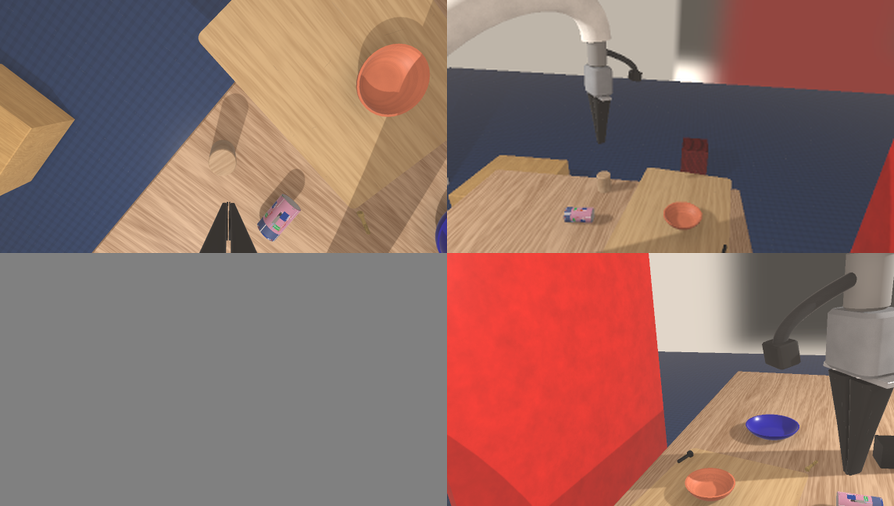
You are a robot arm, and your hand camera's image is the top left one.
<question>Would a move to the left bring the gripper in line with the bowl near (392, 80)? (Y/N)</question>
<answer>N</answer>
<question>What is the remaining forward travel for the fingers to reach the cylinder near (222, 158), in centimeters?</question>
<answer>9.7 centimeters</answer>
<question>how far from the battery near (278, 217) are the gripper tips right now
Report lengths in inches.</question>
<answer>6.2 inches</answer>
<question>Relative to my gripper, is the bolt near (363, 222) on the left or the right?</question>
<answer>right</answer>
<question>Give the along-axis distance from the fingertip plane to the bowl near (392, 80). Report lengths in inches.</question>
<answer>5.5 inches</answer>
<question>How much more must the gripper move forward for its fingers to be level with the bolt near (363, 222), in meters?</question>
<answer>0.142 meters</answer>
